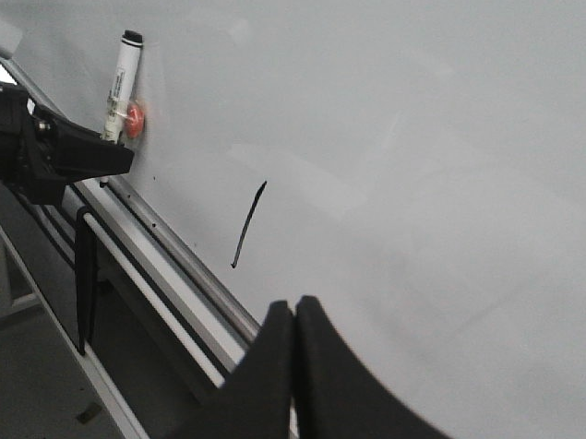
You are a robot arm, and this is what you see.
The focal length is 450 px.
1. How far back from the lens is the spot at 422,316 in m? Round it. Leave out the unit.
0.25
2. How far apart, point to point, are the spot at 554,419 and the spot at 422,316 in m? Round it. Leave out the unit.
0.07
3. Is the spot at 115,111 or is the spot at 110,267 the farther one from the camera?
spot at 110,267
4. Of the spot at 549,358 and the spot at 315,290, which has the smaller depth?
spot at 549,358
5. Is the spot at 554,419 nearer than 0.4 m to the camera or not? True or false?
True.
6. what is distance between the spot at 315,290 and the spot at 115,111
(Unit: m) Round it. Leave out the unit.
0.22
